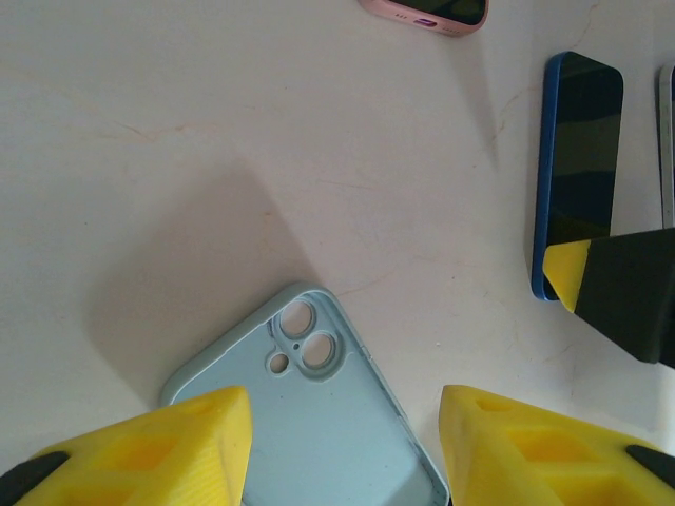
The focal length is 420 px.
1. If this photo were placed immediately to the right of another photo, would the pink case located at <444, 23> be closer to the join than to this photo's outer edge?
no
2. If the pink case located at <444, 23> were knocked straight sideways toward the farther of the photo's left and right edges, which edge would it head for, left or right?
left
